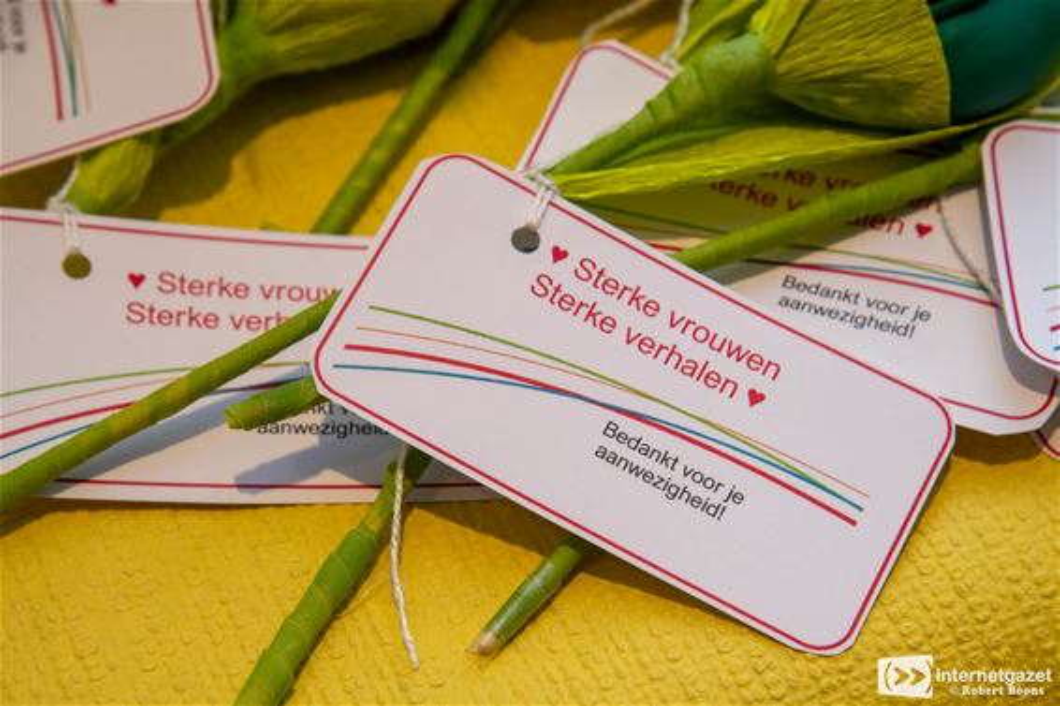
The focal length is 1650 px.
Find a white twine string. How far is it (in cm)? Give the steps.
Position in the image: (397, 557)
Edge pixels: (401, 444), (412, 667)
Span in pixels = √((412 − 401)² + (667 − 444)²) = 223 px
Physical span ≈ 3.1 cm
Depth = focal length × physical span / span in pixels = 1650 × 3.1 / 223 = 22.9 cm
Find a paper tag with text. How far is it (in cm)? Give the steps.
Position in the image: (633, 403)
Edge pixels: (369, 263), (898, 544)
Span in pixels = √((898 − 369)² + (544 − 263)²) = 599 px
Physical span ≈ 8.4 cm
Depth = focal length × physical span / span in pixels = 1650 × 8.4 / 599 = 23.1 cm
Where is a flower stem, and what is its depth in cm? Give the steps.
Position in the image: (708, 261)
Edge pixels: (472, 650), (974, 141)
Span in pixels = √((974 − 472)² + (650 − 141)²) = 715 px
Physical span ≈ 10.5 cm
Depth = focal length × physical span / span in pixels = 1650 × 10.5 / 715 = 24.2 cm
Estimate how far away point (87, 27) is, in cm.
25.7
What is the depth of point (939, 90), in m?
0.241
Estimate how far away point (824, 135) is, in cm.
25.1
